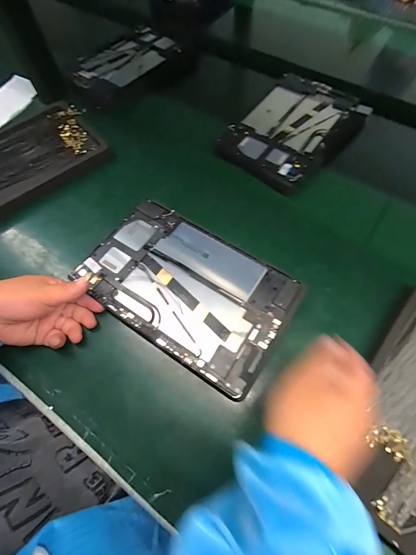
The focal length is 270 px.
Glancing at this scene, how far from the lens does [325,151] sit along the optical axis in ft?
1.452

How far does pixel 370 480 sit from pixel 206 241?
0.983ft

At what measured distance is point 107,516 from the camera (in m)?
0.228

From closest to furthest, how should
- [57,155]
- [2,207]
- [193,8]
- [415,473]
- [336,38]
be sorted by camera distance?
[415,473] < [2,207] < [57,155] < [193,8] < [336,38]

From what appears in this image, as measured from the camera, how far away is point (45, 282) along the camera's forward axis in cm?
29.9

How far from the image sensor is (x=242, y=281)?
1.081 feet

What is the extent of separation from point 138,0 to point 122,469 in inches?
41.64

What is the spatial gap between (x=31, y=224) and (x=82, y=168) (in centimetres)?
11.6

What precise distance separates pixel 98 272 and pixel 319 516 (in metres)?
0.304

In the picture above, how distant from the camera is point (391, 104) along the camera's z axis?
46.9cm

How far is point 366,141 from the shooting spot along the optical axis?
0.462 m

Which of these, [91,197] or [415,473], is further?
[91,197]

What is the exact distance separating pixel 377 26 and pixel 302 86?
0.457 m

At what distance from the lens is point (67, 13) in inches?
33.53

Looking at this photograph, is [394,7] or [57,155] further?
[394,7]

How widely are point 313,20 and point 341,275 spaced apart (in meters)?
0.664

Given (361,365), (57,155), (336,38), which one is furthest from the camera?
(336,38)

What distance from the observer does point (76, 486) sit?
0.262m

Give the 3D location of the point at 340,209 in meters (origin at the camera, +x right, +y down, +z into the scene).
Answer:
(0.196, -0.101, 0.406)

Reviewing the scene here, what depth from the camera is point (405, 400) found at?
0.279m

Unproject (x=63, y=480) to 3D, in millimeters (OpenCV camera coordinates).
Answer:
(-136, 191, 258)

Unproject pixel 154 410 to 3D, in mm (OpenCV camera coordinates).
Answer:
(-58, 145, 299)
